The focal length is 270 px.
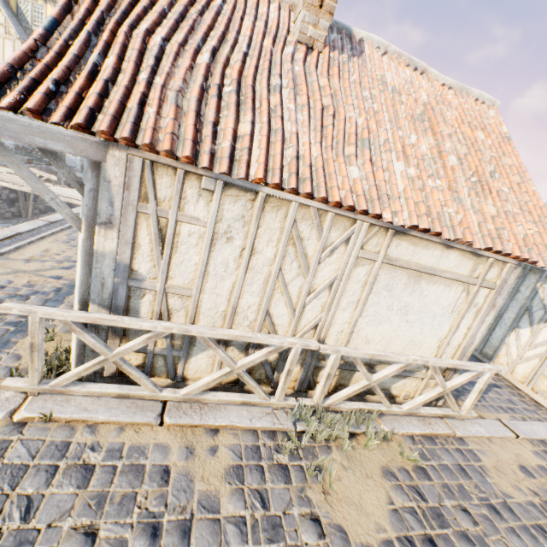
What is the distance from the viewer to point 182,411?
3.42m

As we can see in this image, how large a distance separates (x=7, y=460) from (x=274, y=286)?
3.08m

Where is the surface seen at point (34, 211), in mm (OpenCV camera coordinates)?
(-15026, -3898, 17203)

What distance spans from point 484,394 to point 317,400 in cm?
458

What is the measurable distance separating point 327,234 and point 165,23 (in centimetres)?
340

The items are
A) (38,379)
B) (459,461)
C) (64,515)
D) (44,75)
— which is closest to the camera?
(64,515)

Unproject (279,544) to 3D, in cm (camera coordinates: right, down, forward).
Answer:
(6, 245, 248)

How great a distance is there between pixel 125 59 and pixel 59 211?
5.99ft

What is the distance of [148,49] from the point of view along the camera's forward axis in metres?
3.18

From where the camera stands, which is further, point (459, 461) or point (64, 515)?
point (459, 461)

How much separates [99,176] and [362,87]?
4294 mm

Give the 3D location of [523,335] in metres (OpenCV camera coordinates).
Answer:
(6.31, 1.56, 6.91)

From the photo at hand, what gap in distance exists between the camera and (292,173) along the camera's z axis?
307 centimetres

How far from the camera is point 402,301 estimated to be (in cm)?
405

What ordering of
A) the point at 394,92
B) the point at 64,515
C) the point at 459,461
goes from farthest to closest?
the point at 394,92, the point at 459,461, the point at 64,515

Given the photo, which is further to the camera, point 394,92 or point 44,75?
point 394,92

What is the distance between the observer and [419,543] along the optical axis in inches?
111

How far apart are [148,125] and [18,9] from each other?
85.6 ft

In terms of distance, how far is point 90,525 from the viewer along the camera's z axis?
2.24 meters

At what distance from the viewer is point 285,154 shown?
3238mm

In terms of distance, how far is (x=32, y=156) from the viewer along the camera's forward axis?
20.0 m

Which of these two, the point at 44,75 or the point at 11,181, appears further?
the point at 11,181

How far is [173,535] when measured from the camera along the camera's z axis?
2328 millimetres
